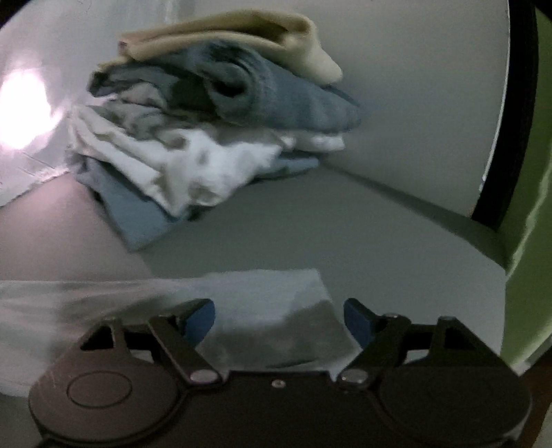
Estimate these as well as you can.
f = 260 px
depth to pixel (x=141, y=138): 20.7 cm.
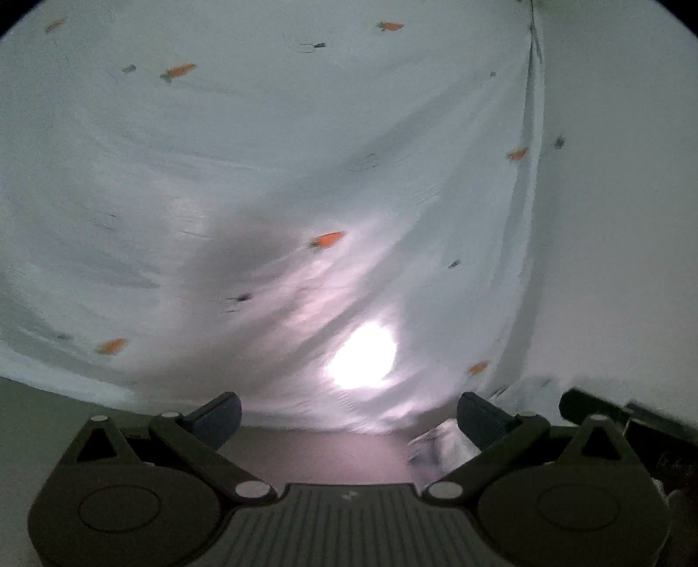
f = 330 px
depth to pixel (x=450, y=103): 62.9 cm.
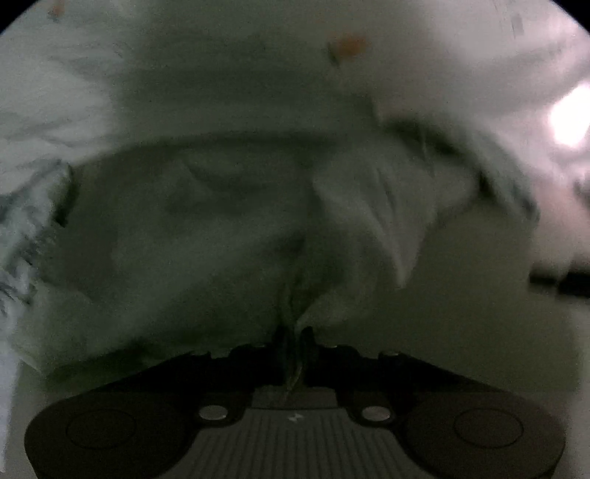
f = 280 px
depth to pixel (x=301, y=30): 25.5 cm.
